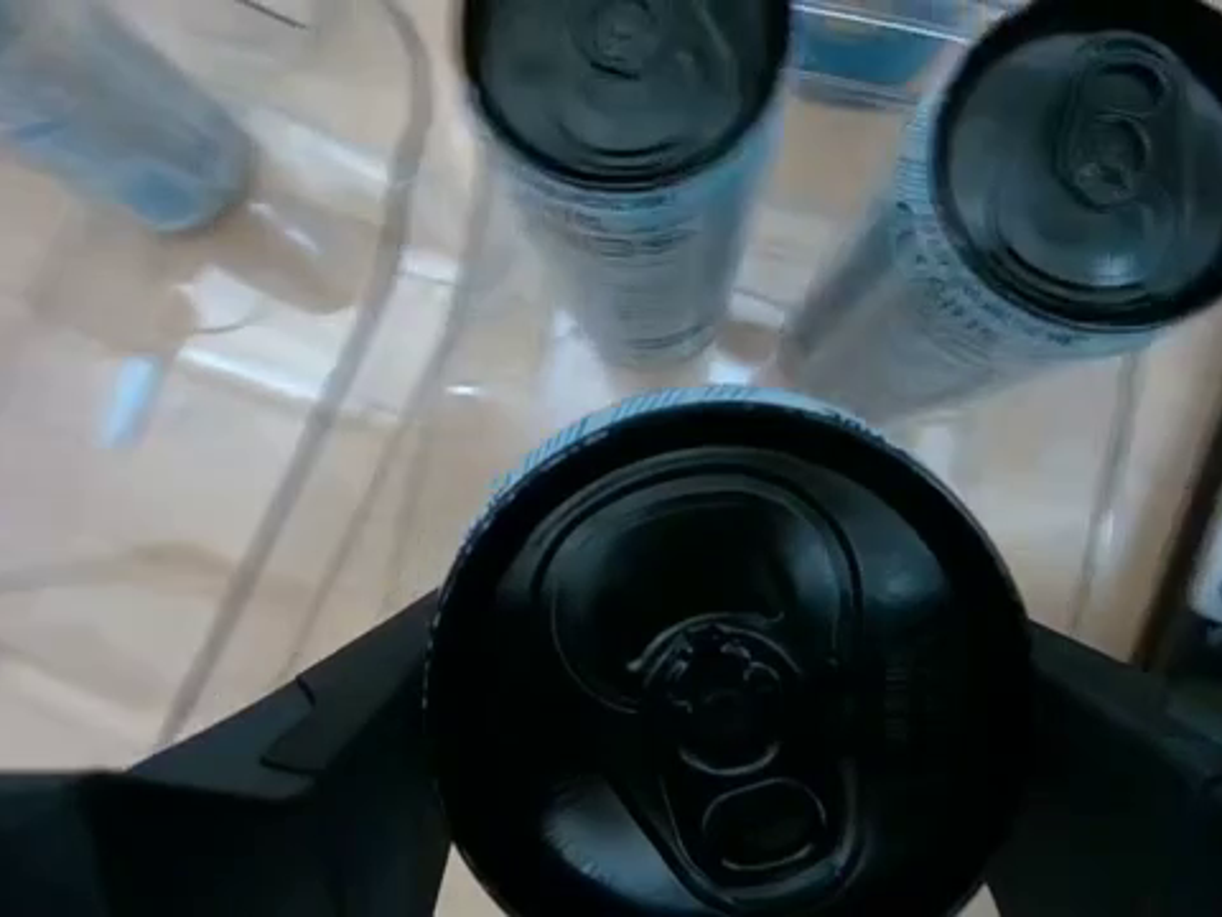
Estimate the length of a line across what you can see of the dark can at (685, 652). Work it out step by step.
Real size: about 5.7 cm
Opposite edges: (428, 652), (1027, 652)
Size in the image = 1027 - 428 = 599 px
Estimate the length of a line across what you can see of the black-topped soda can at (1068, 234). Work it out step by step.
Real size: about 5.1 cm
Opposite edges: (904, 137), (1195, 310)
Size in the image = sqrt((1195 - 904)^2 + (310 - 137)^2) = 339 px
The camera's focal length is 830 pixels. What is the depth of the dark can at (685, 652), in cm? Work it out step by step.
Distance from the camera = focal length * real size / size in the image = 830 * 5.7 / 599 = 7.9 cm
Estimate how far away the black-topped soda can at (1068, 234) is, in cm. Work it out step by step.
Distance from the camera = focal length * real size / size in the image = 830 * 5.1 / 339 = 12.5 cm
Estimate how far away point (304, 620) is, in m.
0.30
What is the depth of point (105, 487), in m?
0.30
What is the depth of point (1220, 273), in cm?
12.2
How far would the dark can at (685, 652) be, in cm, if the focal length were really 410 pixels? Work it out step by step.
Distance from the camera = focal length * real size / size in the image = 410 * 5.7 / 599 = 3.9 cm
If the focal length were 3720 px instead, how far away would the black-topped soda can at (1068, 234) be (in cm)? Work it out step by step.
Distance from the camera = focal length * real size / size in the image = 3720 * 5.1 / 339 = 56.0 cm
